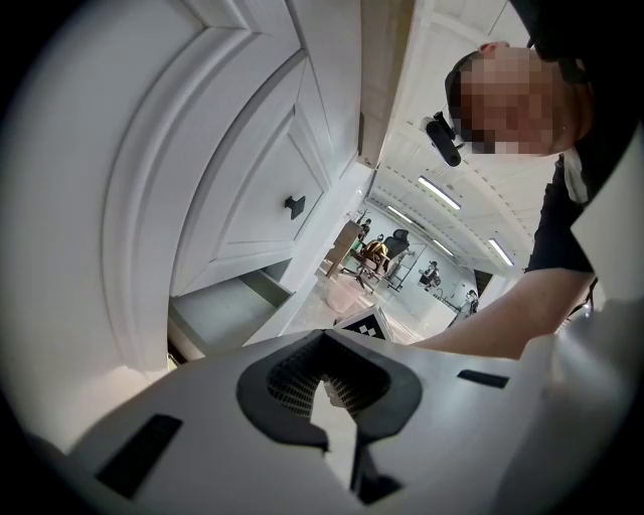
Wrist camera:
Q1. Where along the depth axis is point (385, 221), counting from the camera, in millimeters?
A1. 5572 mm

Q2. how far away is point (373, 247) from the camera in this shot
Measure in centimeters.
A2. 222.4 cm

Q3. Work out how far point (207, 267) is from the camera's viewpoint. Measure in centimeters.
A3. 12.2 cm

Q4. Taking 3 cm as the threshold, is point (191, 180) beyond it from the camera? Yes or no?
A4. Yes

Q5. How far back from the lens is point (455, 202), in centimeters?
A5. 274.6 cm

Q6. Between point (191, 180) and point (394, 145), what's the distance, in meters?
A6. 4.135 m

